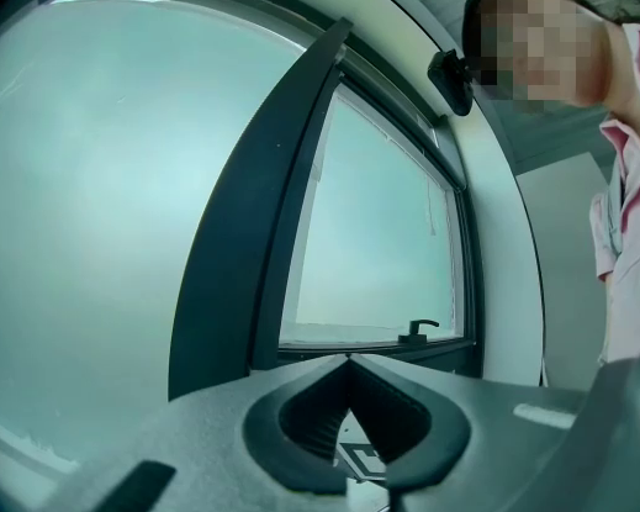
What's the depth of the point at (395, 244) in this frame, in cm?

Measured from the camera, the point at (395, 244) is 52.0 cm away.

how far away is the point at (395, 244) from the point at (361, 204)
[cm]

Taking depth into account, the point at (361, 204) and the point at (395, 244) are 15.7 cm apart.

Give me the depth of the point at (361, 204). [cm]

The point at (361, 204) sits 48.2 cm from the camera.

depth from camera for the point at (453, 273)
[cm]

By my estimate, the point at (453, 273) is 71.1 cm from the camera.

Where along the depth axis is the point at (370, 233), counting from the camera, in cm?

The point at (370, 233) is at a depth of 47.4 cm.

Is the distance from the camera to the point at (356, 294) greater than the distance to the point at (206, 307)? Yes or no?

Yes.

